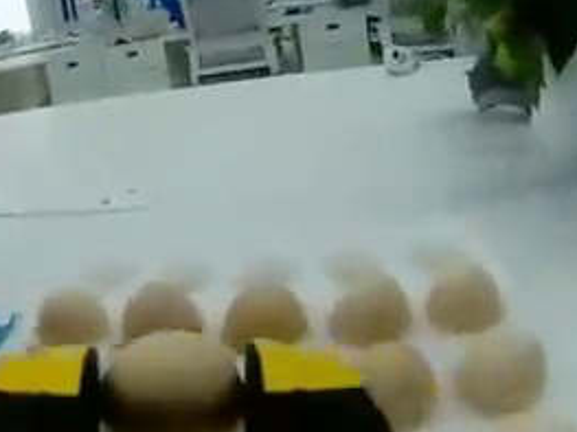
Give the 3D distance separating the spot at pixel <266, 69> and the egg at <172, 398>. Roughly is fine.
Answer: about 2506 mm
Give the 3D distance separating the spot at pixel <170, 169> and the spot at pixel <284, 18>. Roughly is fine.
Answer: about 2304 mm
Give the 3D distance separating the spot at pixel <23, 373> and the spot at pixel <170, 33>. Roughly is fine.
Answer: about 2675 mm
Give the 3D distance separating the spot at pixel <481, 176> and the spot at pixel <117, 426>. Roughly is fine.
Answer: about 419 mm
